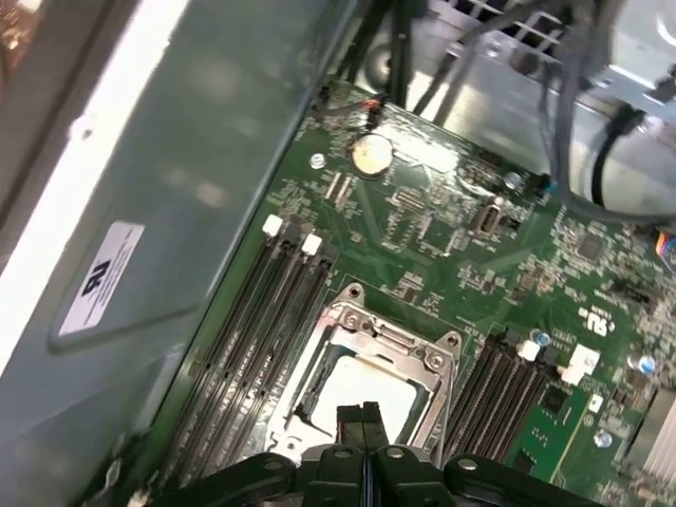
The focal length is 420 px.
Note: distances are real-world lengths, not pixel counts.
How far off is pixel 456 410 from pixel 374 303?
6.7 centimetres

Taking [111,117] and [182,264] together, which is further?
[182,264]

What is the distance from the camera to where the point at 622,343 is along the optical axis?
0.214 m

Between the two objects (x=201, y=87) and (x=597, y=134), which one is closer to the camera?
(x=201, y=87)

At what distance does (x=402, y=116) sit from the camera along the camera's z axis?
21.6 cm

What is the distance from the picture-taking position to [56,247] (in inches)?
2.54

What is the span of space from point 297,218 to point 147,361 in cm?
9.6

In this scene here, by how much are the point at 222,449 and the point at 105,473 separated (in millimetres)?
52

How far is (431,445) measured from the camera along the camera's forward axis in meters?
0.210

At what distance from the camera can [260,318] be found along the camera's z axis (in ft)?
0.691

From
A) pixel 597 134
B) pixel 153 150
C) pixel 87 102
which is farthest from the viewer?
pixel 597 134

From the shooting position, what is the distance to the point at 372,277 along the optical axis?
0.214 metres

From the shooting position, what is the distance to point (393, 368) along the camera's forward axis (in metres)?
0.207

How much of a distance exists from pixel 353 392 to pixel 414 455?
0.096m

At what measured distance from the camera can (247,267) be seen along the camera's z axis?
0.699 feet

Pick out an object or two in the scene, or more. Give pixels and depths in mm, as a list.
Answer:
- silver cpu cover (393, 336): 207 mm

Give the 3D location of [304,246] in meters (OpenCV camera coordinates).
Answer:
(-0.015, -0.005, 0.198)

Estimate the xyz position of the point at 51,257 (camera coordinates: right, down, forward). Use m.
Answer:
(-0.044, 0.000, 0.064)
